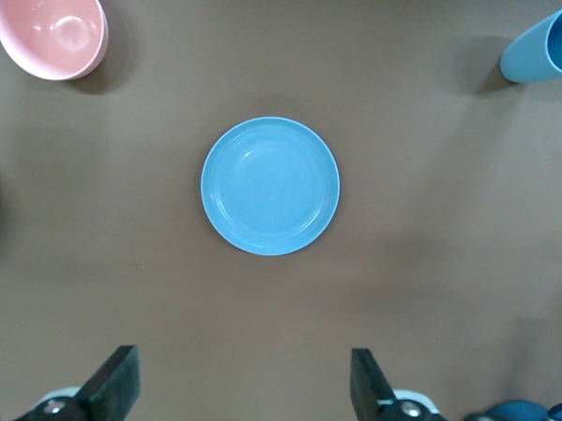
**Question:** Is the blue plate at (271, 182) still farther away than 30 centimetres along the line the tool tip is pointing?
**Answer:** Yes

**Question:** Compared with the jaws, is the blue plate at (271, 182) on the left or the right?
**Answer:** Right

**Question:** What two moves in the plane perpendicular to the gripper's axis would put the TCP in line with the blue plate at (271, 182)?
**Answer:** Right by 1.3 centimetres; up by 8.0 centimetres

